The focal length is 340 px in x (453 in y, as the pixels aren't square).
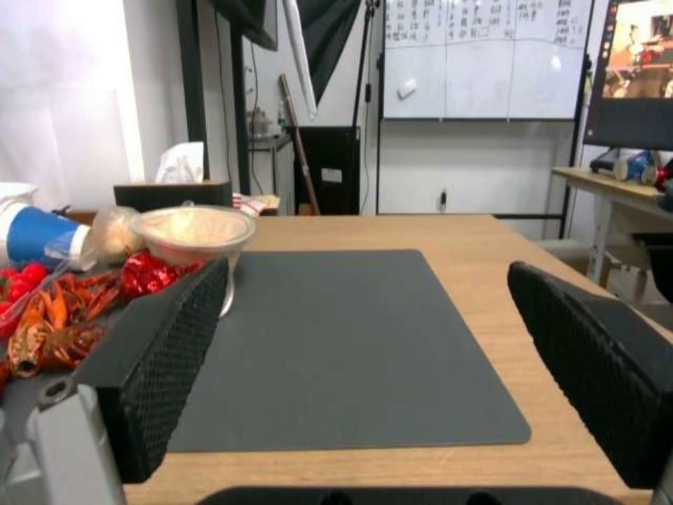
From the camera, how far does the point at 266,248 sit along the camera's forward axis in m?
0.639

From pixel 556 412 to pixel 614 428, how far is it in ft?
0.790

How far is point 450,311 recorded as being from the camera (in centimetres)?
42.7

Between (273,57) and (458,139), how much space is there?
1.606 metres

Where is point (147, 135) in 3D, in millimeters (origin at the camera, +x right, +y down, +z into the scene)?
(-471, -220, 835)

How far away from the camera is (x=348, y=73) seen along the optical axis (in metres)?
2.664

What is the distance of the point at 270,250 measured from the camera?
631 mm

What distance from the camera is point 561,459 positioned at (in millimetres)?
242

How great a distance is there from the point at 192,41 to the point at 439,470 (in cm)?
94.1

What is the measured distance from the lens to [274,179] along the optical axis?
1900 mm

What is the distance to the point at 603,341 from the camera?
0.267 feet

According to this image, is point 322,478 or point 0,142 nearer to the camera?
point 322,478

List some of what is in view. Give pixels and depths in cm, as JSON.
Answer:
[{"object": "bare dark grey mat", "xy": [350, 336], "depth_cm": 38.1}]

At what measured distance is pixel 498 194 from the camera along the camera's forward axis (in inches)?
119.11

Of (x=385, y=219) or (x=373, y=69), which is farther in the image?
(x=373, y=69)

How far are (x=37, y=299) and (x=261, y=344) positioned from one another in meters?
0.276

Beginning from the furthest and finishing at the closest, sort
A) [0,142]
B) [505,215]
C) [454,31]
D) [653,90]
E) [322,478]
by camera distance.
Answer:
[505,215] > [454,31] > [653,90] > [0,142] > [322,478]

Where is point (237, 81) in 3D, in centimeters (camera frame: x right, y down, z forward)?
(-40.5, -52.0, 135.5)
